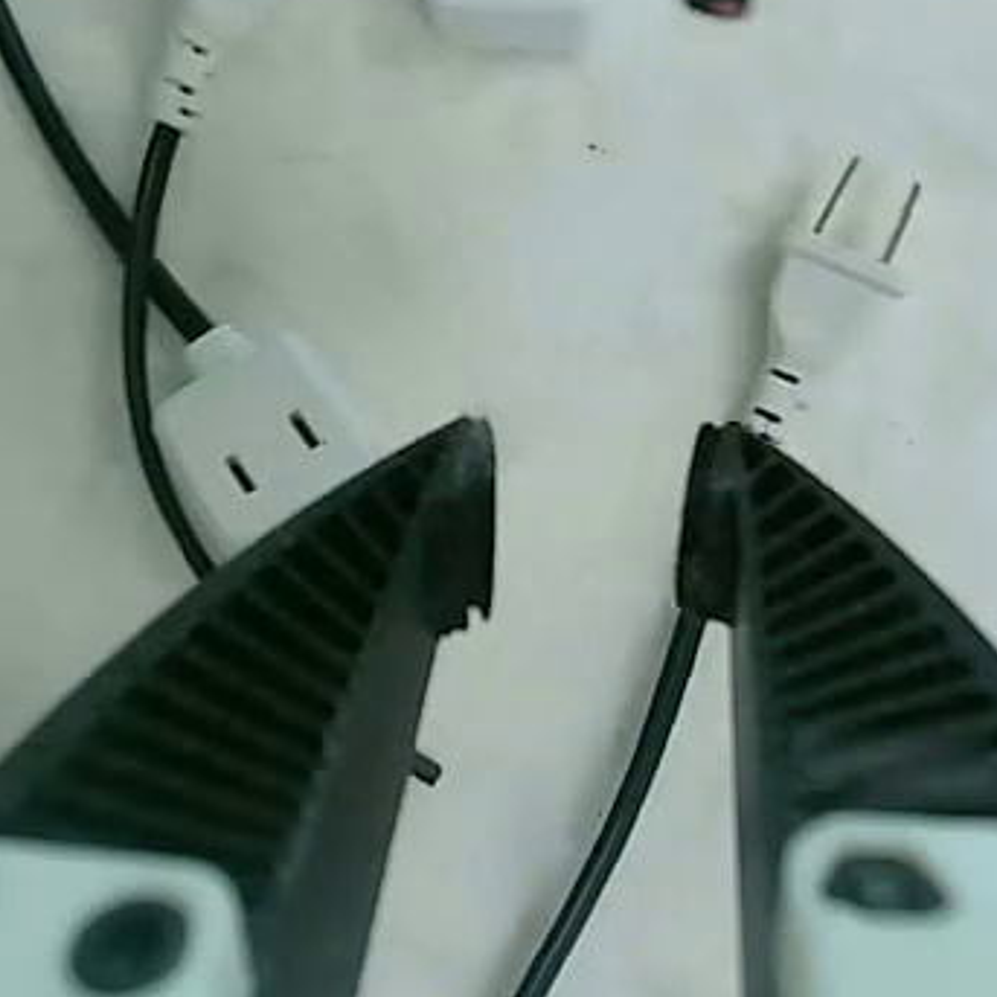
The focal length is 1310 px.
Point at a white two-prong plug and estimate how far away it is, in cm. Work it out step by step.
Location: (835, 283)
Edges: (775, 290), (877, 314)
Size in the image = √((877 − 775)² + (314 − 290)²) = 105 px
True size ≈ 1.8 cm
Distance from the camera = focal length × true size ÷ size in the image = 1310 × 1.8 ÷ 105 = 22.5 cm
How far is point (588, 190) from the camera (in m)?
0.231
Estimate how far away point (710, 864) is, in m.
0.209
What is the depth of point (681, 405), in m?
0.223
